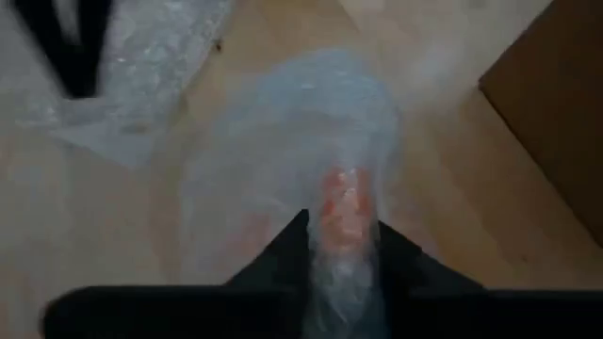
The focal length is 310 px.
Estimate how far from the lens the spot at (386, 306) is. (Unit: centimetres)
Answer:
Roughly 6.9 centimetres.
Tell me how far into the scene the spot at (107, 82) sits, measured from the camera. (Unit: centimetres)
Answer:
Somewhere near 21.2 centimetres.
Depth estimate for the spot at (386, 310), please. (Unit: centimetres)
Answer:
It's 6.9 centimetres away.
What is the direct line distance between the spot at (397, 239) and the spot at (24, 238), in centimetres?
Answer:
Best guess: 20.4 centimetres.
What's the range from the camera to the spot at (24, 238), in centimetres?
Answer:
That's 17.0 centimetres.
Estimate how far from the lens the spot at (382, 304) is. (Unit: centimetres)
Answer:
Close to 7.0 centimetres.
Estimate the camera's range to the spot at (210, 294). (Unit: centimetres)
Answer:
3.4 centimetres or so.
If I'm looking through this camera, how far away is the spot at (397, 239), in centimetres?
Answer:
Close to 8.0 centimetres.
